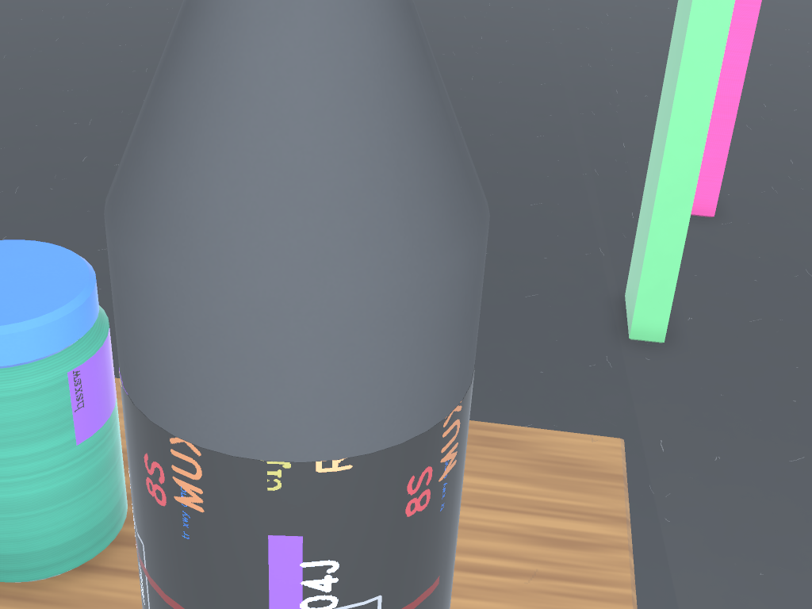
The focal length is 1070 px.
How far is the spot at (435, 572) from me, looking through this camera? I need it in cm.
23.8 cm
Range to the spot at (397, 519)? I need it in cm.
21.7 cm
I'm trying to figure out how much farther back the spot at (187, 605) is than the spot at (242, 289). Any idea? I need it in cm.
4.5 cm
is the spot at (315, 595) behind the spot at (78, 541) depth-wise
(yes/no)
No
